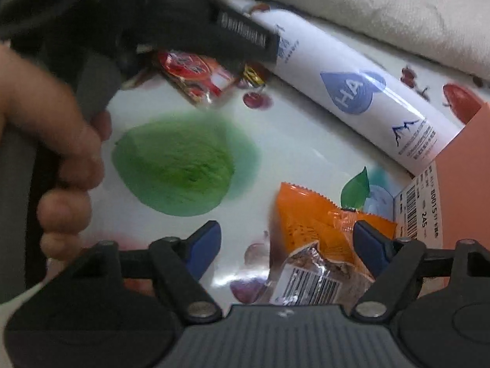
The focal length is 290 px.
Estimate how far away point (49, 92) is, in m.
0.076
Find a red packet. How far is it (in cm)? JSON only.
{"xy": [193, 75], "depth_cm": 23.0}
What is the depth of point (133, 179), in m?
0.181
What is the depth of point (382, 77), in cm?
22.3
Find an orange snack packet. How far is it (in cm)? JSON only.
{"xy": [314, 228], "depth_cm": 17.2}
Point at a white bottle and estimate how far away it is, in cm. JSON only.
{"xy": [353, 87], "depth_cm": 22.2}
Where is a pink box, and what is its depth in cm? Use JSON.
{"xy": [474, 181], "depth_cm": 13.6}
